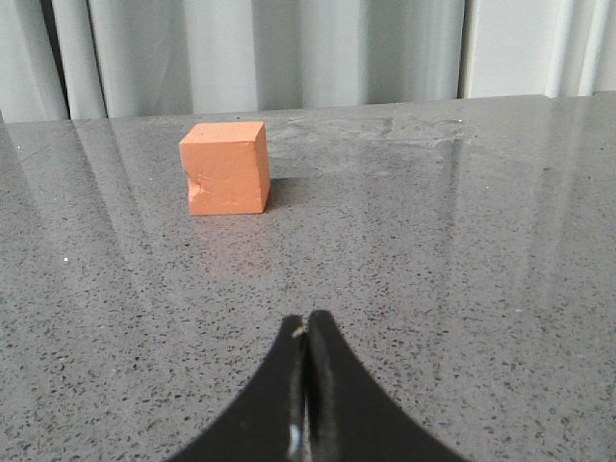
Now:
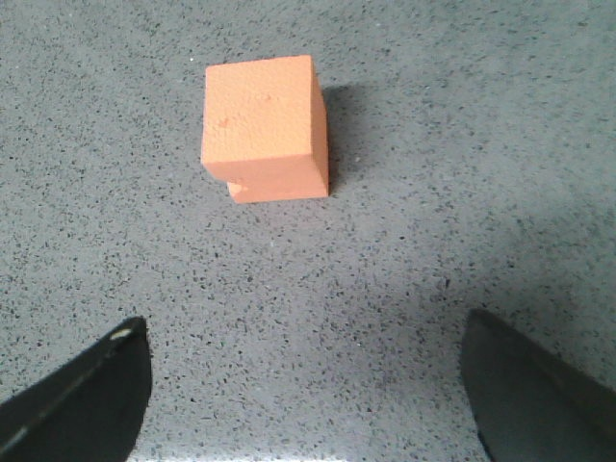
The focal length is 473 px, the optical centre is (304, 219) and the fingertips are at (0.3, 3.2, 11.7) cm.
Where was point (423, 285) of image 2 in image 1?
[327, 245]
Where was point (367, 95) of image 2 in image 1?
[300, 181]
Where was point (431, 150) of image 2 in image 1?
[340, 198]
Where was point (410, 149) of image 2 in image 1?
[326, 197]
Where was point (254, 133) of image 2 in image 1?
[219, 136]
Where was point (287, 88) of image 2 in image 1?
[245, 127]
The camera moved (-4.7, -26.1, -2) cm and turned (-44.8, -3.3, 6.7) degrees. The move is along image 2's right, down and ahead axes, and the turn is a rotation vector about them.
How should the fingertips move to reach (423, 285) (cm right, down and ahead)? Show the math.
In image 1: (327, 245)
Lens distortion: small
With the camera's turn undone = (327, 245) rotated by (44.8, 3.3, -6.7) degrees = (345, -209)
Parallax in y = -209 − 285 = -494 px
Pixels from centre = -209 − 219 = -428 px
Depth = (focal length × move down − pixels from centre × move ahead) ÷ parallax = (473 × (-26.1) − (-428) × (-2)) ÷ (-494) = (-12345.3 − 856) ÷ (-494) = -13201.3 ÷ (-494) = 26.7 cm
Right of the camera = (x − centre x) × depth ÷ focal length = (423 − 304) × 26.7 ÷ 473 = 6.7 cm
Down from the camera = (y − centre y) × depth ÷ focal length = (285 − 219) × 26.7 ÷ 473 = 3.7 cm
Offset = (right, down, depth) − fingertips = (6.7, 3.7, 26.7) − (0.3, 3.2, 11.7) = (6.4, 0.5, 15.0) cm
Would closing now pinch that exact spot? no
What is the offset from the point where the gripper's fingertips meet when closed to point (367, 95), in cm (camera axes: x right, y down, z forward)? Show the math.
In image 1: (300, 181)
Lens distortion: small
With the camera's turn undone = (300, 181) rotated by (44.8, 3.3, -6.7) degrees = (297, -333)
Parallax in y = -333 − 95 = -428 px
Pixels from centre = -333 − 219 = -552 px
Depth = (focal length × move down − pixels from centre × move ahead) ÷ parallax = (473 × (-26.1) − (-552) × (-2)) ÷ (-428) = (-12345.3 − 1104) ÷ (-428) = -13449.3 ÷ (-428) = 31.4 cm
Right of the camera = (x − centre x) × depth ÷ focal length = (367 − 304) × 31.4 ÷ 473 = 4.2 cm
Down from the camera = (y − centre y) × depth ÷ focal length = (95 − 219) × 31.4 ÷ 473 = -8.2 cm
Offset = (right, down, depth) − fingertips = (4.2, -8.2, 31.4) − (0.3, 3.2, 11.7) = (3.9, -11.4, 19.7) cm
Would closing now pinch that exact spot? no
